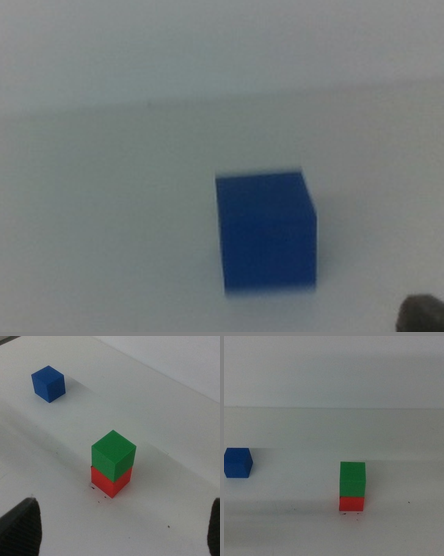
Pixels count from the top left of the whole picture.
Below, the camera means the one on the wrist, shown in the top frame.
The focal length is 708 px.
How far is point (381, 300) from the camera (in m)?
0.383
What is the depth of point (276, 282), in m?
0.395
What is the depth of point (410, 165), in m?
0.497
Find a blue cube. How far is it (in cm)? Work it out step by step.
Pixel: (264, 229)
Edge pixels: (263, 171), (273, 289)
Size in the image = sqrt((273 - 263)**2 + (289 - 171)**2) = 118 px
True size ~ 6.7 cm
Distance = focal length * true size / size in the image = 708 * 6.7 / 118 = 40.2 cm
